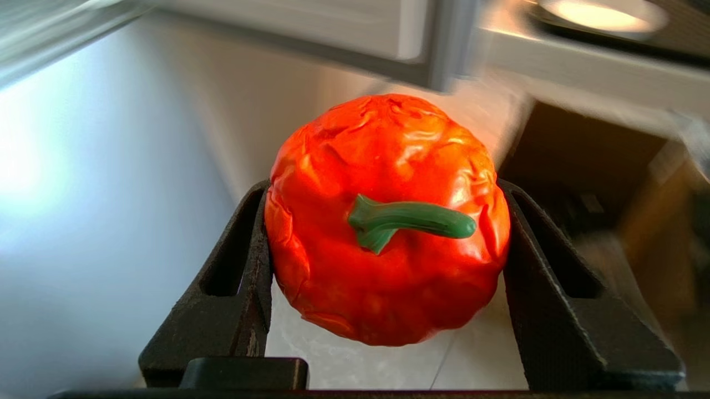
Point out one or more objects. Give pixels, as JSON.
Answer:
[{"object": "bumpy tomato", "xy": [386, 219]}]

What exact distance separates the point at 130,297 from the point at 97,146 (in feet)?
1.178

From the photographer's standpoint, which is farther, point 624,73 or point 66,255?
point 66,255

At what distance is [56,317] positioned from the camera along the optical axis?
0.659 meters

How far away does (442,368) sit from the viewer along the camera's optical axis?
2.999 feet

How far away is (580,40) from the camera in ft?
1.252

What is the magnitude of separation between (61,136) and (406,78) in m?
0.563

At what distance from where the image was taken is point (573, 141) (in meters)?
1.016

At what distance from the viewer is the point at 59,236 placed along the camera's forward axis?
2.011 feet

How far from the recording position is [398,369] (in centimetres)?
92.2

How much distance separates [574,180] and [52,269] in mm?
1312

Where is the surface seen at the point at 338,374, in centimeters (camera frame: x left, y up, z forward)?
(4.4, -46.3, 92.7)

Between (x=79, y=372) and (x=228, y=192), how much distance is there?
503 millimetres

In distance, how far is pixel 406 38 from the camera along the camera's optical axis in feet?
1.105

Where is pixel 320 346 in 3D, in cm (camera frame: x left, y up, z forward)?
(9.5, -40.9, 97.5)

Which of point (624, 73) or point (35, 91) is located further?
point (35, 91)

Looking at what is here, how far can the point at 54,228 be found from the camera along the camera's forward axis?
603mm

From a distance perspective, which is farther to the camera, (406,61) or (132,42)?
(132,42)
